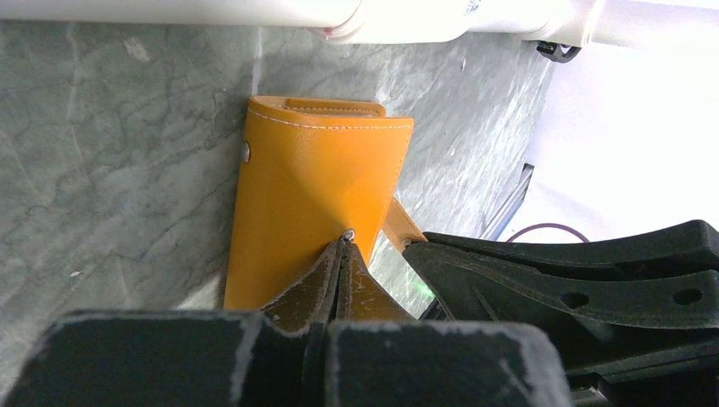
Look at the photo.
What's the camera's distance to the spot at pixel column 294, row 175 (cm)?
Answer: 11.1 centimeters.
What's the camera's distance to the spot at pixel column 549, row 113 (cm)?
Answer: 51.9 centimeters.
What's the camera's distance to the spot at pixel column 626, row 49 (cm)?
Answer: 42.8 centimeters.
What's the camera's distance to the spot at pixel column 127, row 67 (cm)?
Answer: 8.2 centimeters.
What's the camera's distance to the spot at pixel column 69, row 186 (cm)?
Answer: 8.3 centimeters.
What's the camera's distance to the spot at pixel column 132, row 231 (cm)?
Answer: 9.9 centimeters.
